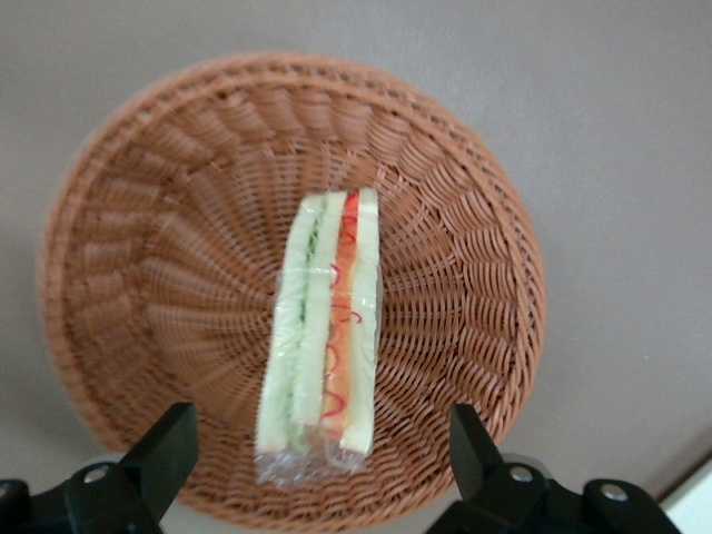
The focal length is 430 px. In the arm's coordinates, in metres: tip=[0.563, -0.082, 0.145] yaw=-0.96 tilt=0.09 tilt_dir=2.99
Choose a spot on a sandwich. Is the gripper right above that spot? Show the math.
Sandwich: pixel (325, 339)
Spot straight below the gripper: (334, 380)
Gap right in the image ≈ -0.005 m
Gap up in the image ≈ 0.013 m
Image right, in the arm's axes = (cos(yaw), sin(yaw)) = (cos(-0.96), sin(-0.96)) = (0.574, -0.819)
Image up, in the arm's axes = (-sin(yaw), cos(yaw)) = (0.819, 0.574)
Move = gap right · image right + gap up · image up = -0.005 · (0.574, -0.819) + 0.013 · (0.819, 0.574) = (0.008, 0.012) m
New position = tip + move = (0.563, -0.082) + (0.008, 0.012) = (0.571, -0.070) m
Length of the move = √(0.008² + 0.012²) = 0.014 m
Lined up (within 0.02 m)? 0.014 < 0.02, so yes
